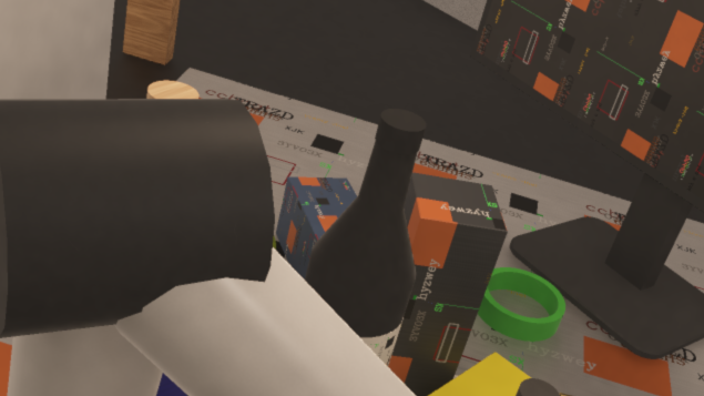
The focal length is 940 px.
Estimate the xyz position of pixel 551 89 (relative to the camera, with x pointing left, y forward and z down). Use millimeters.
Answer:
(-231, 1090, -126)

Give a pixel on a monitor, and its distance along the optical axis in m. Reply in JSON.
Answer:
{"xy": [700, 112], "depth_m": 0.945}

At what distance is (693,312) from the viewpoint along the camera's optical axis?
103.5 centimetres

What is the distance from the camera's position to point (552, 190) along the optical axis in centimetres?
122.9

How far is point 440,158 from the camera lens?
1236 mm

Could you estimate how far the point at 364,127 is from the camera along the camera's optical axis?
126.3 centimetres

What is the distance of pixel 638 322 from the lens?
995mm

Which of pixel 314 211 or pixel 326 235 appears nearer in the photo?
pixel 326 235

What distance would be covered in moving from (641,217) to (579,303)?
121 mm

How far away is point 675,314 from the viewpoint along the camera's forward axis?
1.02m

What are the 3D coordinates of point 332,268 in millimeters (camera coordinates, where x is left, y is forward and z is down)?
(13, 636, 48)

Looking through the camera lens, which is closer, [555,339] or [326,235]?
[326,235]

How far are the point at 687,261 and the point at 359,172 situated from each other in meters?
0.42

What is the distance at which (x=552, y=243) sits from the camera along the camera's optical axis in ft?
3.59

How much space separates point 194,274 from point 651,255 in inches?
34.06

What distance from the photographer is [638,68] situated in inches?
39.12

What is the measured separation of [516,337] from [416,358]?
0.620ft

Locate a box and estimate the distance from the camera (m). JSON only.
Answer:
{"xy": [446, 275], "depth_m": 0.741}
